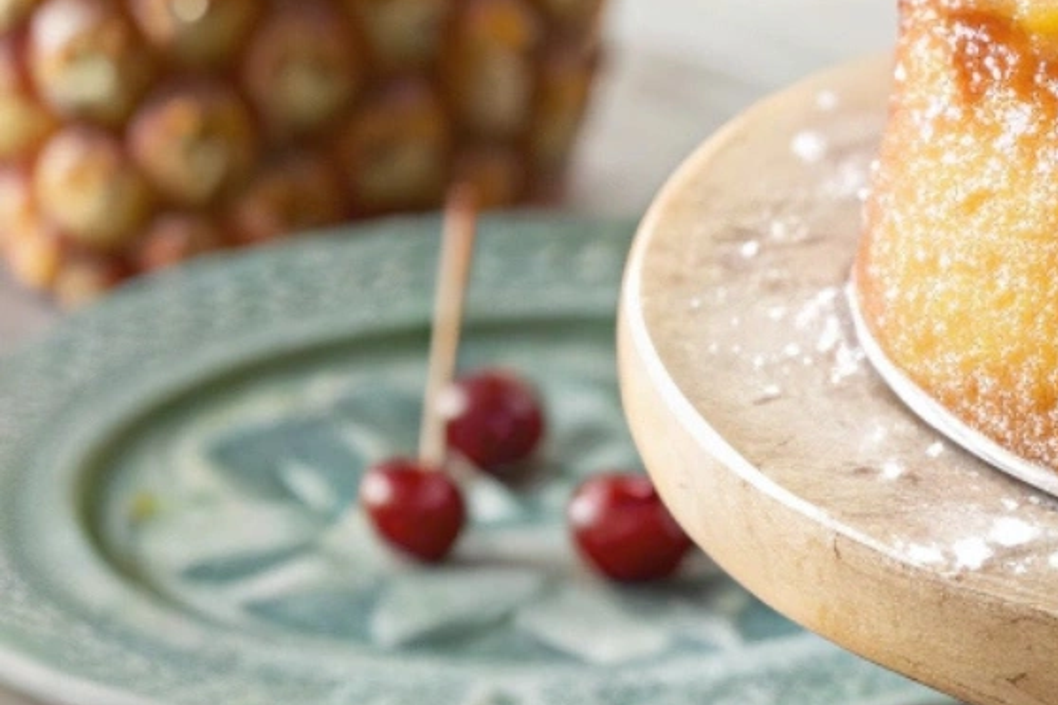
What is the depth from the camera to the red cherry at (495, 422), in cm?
127.5
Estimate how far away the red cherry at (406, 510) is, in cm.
123.2
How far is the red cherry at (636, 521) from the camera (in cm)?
122.6
